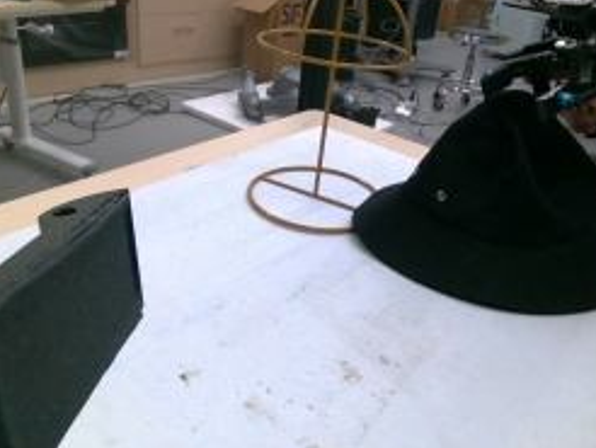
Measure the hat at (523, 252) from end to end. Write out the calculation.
Physical span: about 20.4 cm
Edges: (432, 148), (576, 312)
Span in pixels = sqrt((576 - 432)^2 + (312 - 148)^2) = 218 px
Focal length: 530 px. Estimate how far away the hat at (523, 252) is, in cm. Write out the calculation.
Depth = focal length * physical span / span in pixels = 530 * 20.4 / 218 = 49.6 cm
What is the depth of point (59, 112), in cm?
243.8
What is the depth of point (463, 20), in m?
4.538
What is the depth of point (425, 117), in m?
3.164
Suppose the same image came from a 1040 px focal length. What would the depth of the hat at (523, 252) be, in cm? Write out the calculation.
Depth = focal length * physical span / span in pixels = 1040 * 20.4 / 218 = 97.3 cm
